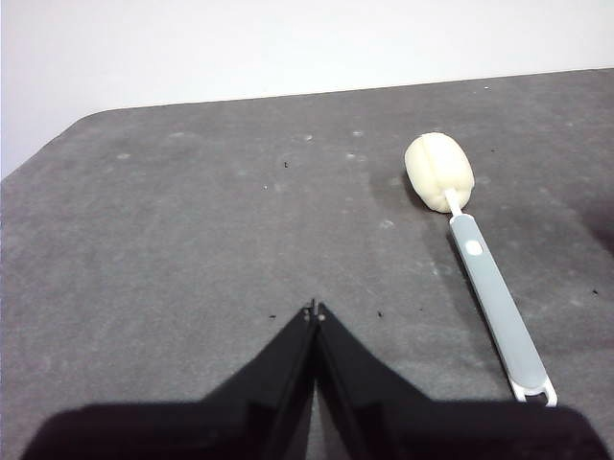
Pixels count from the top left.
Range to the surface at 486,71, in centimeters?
70.4 centimeters

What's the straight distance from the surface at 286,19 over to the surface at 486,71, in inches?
12.9 inches

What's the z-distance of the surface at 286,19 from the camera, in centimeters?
65.1 centimeters

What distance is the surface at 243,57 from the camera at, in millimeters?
681 millimeters

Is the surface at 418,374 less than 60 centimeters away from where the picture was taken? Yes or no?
yes

